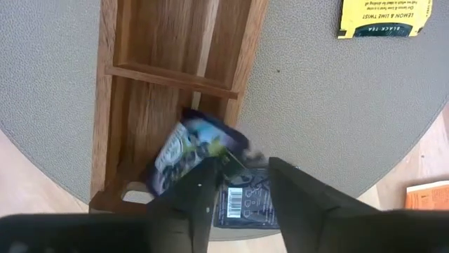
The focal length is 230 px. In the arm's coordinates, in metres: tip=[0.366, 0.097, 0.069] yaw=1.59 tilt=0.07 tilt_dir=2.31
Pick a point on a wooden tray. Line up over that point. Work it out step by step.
Wooden tray: pixel (140, 77)
Spot straight below the gripper: (243, 164)
Error right in the picture ≈ -0.051 m
Error up in the picture ≈ 0.040 m
Picture right, in the arm's axes = (cos(yaw), sin(yaw)) = (cos(1.59), sin(1.59)) = (-0.019, 1.000)
Picture up, in the arm's axes = (-sin(yaw), cos(yaw)) = (-1.000, -0.019)
Move = error right * picture right + error up * picture up = -0.051 * (-0.019, 1.000) + 0.040 * (-1.000, -0.019) = (-0.039, -0.052) m
New position = tip + move = (0.366, 0.097) + (-0.039, -0.052) = (0.327, 0.045) m
Length of the move = sqrt((-0.039)^2 + (-0.052)^2) = 0.065 m
Lined up before moving (within 0.02 m)? 0.065 >= 0.02, so no
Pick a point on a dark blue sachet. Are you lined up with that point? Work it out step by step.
Dark blue sachet: pixel (189, 152)
Spot straight below the gripper: (243, 164)
Error right in the picture ≈ -0.027 m
Error up in the picture ≈ 0.002 m
Picture right, in the arm's axes = (cos(yaw), sin(yaw)) = (cos(1.59), sin(1.59)) = (-0.019, 1.000)
Picture up, in the arm's axes = (-sin(yaw), cos(yaw)) = (-1.000, -0.019)
Move = error right * picture right + error up * picture up = -0.027 * (-0.019, 1.000) + 0.002 * (-1.000, -0.019) = (-0.001, -0.027) m
New position = tip + move = (0.366, 0.097) + (-0.001, -0.027) = (0.365, 0.070) m
Length of the move = sqrt((-0.001)^2 + (-0.027)^2) = 0.027 m
Lined up (within 0.02 m)? 0.027 >= 0.02, so no
